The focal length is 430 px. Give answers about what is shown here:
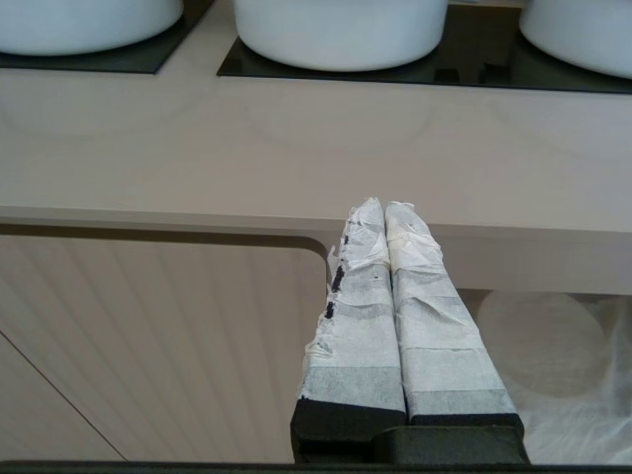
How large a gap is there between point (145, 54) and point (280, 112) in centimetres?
25.2

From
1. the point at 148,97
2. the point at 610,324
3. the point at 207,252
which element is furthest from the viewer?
the point at 610,324

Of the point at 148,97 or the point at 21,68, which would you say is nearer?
the point at 148,97

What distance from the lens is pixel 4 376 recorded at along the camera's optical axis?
0.610 meters

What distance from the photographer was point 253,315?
46.9 cm

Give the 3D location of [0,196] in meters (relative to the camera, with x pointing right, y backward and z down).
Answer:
(-0.286, -0.413, -0.037)

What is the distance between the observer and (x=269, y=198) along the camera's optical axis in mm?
398

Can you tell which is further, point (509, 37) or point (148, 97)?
point (509, 37)

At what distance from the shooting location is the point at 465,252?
15.40 inches

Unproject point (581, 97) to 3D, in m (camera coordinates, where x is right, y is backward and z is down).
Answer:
(0.345, -0.534, -0.181)

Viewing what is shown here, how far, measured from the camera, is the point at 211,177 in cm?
42.4

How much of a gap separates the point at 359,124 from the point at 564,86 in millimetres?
299

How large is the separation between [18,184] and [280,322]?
28.5cm

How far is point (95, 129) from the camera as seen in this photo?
48.9 centimetres

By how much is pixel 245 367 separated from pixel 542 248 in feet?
1.219

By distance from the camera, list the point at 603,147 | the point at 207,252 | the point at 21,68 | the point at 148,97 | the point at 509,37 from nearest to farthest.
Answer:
the point at 207,252, the point at 603,147, the point at 148,97, the point at 21,68, the point at 509,37

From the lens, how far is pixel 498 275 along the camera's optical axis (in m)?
0.413

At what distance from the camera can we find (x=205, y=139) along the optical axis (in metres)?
0.470

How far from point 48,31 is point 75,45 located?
31 mm

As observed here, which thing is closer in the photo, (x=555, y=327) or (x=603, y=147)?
(x=603, y=147)

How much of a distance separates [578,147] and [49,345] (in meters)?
0.660

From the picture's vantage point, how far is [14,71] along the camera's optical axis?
59.1 cm

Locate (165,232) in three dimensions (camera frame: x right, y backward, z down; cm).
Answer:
(-13.7, -40.7, -0.4)
